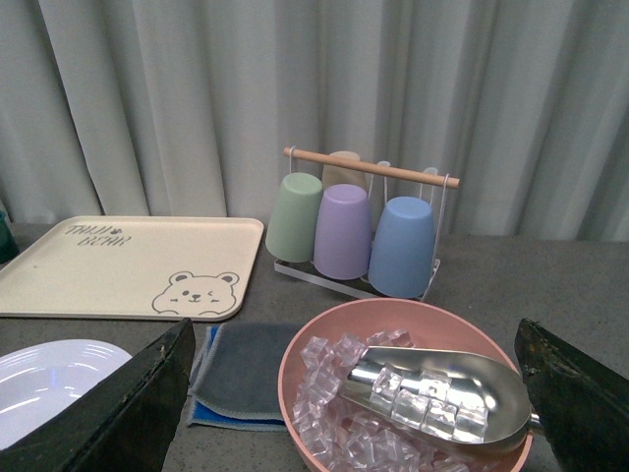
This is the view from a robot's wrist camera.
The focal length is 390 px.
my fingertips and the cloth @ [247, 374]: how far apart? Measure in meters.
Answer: 0.36 m from the fingertips.
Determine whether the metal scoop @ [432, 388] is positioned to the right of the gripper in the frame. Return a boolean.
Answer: True
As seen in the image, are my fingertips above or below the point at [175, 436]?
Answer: The fingertips appear above the point at [175, 436] in the image.
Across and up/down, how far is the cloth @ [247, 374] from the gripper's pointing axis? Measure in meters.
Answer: Shift 0.08 m left and 0.27 m down.
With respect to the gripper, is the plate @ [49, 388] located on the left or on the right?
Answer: Left for the plate @ [49, 388].
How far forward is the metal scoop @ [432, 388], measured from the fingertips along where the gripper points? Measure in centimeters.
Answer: 14 cm along the approach axis.
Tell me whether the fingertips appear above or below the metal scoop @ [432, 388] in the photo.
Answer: In the photo, the fingertips are above the metal scoop @ [432, 388].
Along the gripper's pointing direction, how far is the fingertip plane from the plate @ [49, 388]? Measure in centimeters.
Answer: It's 20 cm.
